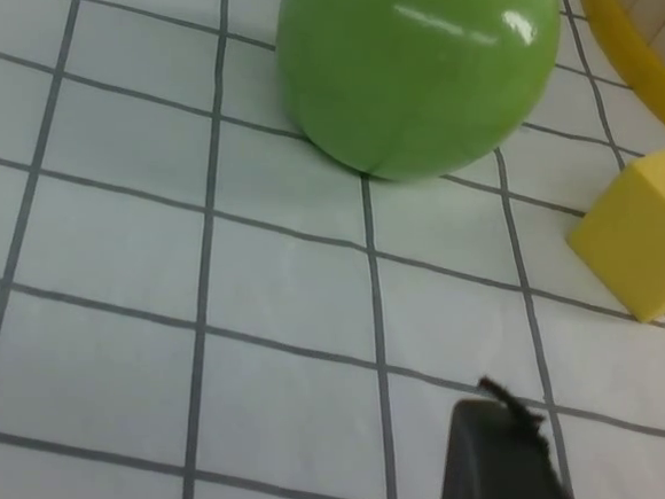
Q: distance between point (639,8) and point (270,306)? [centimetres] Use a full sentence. A string stretched from point (639,8) to point (270,306) would measure 22.0cm.
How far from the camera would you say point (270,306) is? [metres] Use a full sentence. Point (270,306) sits 0.263m from the camera.
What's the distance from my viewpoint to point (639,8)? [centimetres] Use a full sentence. The distance between the lens and point (639,8) is 40.5cm.
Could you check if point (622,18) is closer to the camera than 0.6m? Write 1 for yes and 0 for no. 1
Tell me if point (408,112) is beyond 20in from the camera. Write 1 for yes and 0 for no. 0
